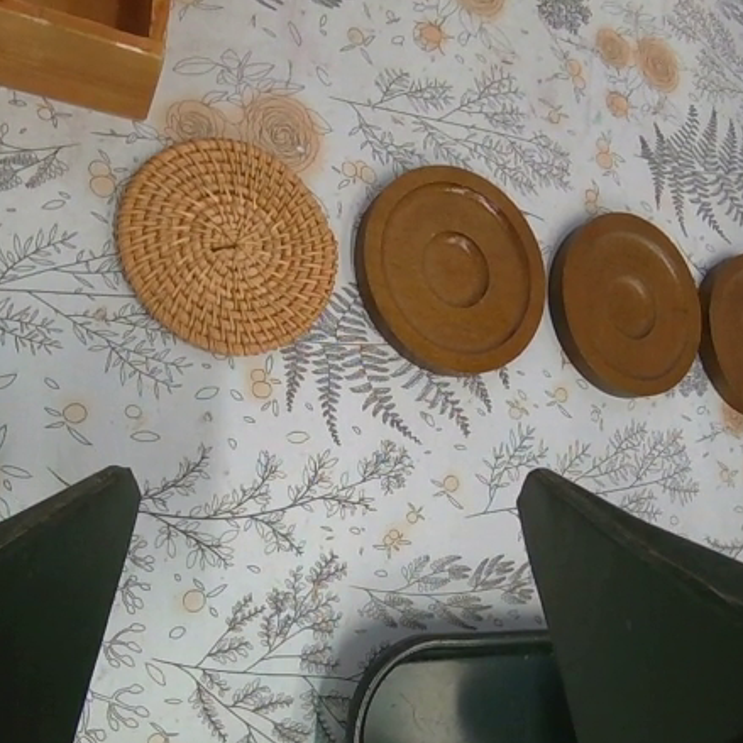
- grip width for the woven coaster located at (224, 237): 10 centimeters
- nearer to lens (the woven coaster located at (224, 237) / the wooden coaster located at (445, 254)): the woven coaster
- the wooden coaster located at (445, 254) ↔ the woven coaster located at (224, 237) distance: 12 centimeters
